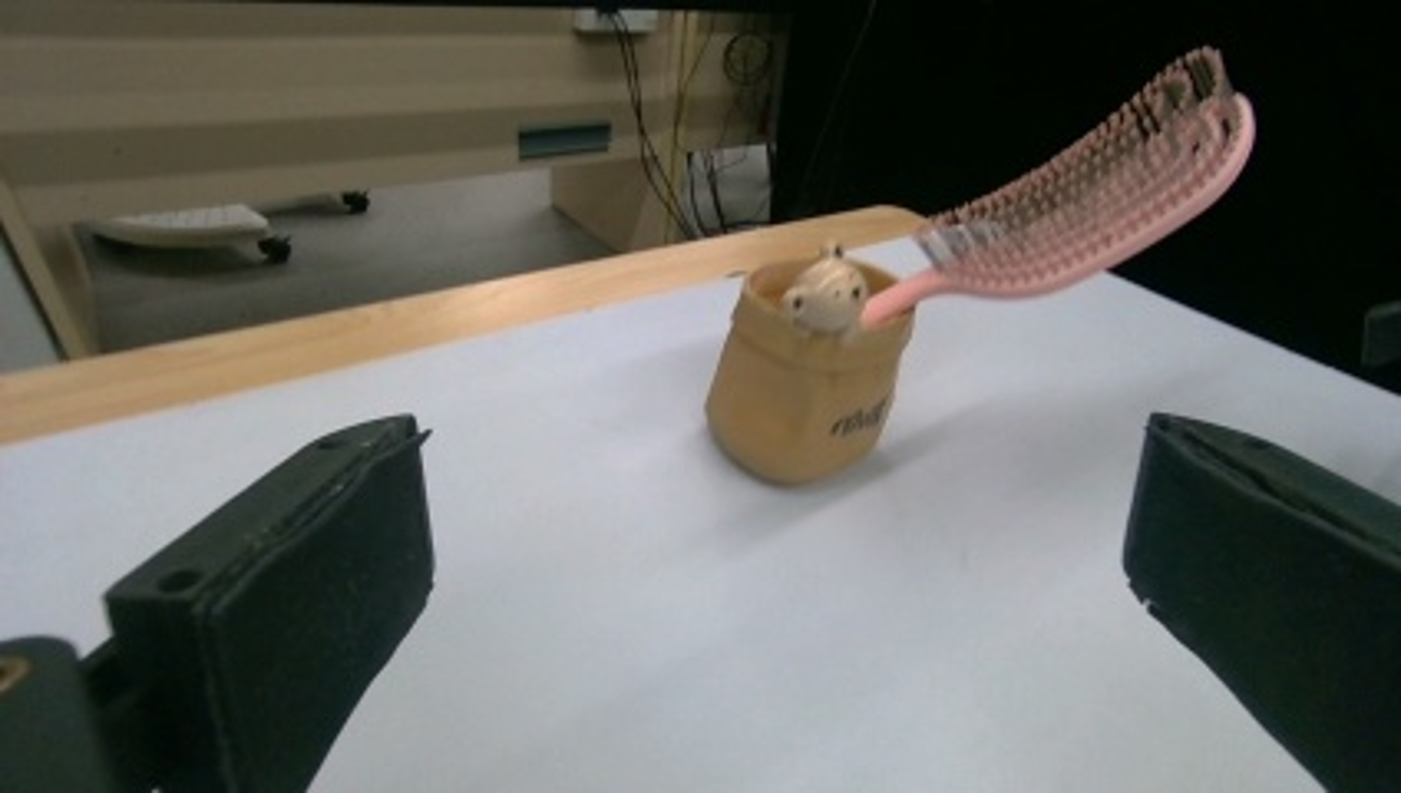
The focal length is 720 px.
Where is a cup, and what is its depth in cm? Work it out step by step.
Position in the image: (801, 401)
Endpoints: (721, 351), (889, 401)
Span in pixels = √((889 − 721)² + (401 − 351)²) = 175 px
Actual span ≈ 7.5 cm
Distance from the camera = focal length × actual span / span in pixels = 720 × 7.5 / 175 = 30.9 cm
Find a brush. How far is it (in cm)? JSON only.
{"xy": [1072, 219], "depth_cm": 27.6}
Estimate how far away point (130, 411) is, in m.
0.327
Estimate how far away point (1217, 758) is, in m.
0.229
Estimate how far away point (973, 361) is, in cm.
42.4
